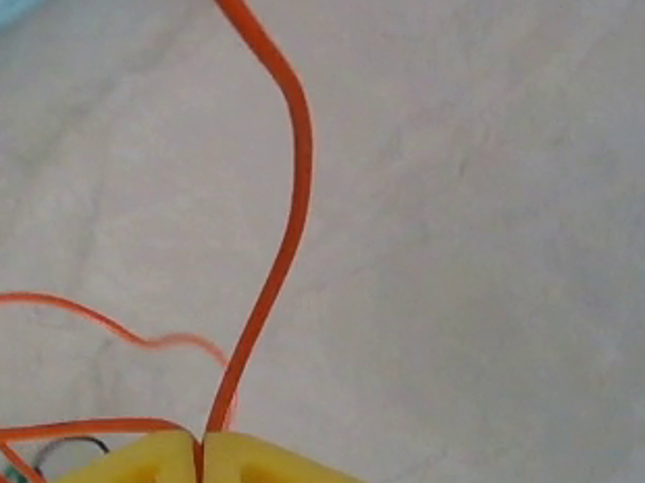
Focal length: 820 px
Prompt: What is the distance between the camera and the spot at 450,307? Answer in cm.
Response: 36

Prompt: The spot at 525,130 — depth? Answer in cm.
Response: 39

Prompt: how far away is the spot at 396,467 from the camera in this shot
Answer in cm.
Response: 35

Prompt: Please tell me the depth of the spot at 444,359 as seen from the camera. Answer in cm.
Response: 36

